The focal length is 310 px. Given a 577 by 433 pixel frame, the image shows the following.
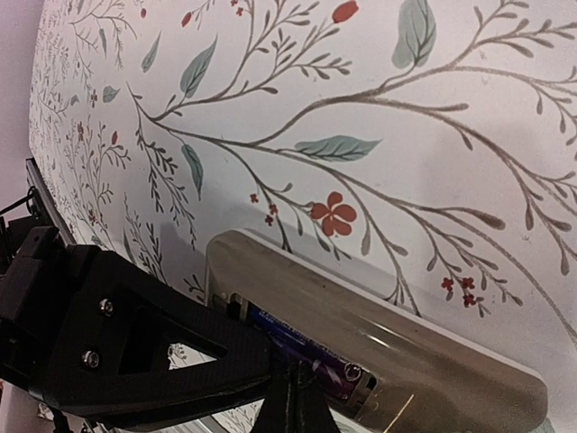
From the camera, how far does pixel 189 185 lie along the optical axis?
140 millimetres

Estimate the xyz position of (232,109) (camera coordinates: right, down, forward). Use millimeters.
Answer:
(-23, -41, 116)

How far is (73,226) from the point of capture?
0.283m

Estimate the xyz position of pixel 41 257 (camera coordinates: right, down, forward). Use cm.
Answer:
(-9.6, 1.7, 9.1)

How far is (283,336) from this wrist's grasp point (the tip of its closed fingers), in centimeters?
1.3

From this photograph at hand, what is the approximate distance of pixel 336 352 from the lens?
8.6cm

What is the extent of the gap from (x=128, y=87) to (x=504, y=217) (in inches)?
7.81

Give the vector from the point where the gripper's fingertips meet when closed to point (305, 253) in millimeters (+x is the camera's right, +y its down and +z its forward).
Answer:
(4, -38, 16)

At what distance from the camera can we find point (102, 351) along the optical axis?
0.088 meters

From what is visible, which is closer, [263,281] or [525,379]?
[525,379]

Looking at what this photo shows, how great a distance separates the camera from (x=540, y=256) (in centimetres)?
6.4

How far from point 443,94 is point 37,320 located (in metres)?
0.148

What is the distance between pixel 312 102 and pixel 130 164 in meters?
0.132

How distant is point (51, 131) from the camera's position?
0.962ft

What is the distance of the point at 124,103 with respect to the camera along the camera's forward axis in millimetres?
166

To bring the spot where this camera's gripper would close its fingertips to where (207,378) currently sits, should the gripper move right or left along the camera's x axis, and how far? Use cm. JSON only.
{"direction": "left", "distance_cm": 2.8}

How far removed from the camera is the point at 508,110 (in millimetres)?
63

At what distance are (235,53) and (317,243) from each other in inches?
3.13

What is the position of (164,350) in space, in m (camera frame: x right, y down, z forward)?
(-0.057, 0.062, 0.124)

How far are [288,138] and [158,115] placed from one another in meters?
0.085

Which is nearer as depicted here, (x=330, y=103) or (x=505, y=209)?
(x=505, y=209)

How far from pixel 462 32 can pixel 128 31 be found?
187mm

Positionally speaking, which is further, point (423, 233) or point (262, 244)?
point (262, 244)

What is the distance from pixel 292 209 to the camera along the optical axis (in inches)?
4.28

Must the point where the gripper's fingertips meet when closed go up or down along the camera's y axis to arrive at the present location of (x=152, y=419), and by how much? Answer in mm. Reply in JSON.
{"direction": "down", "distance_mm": 31}
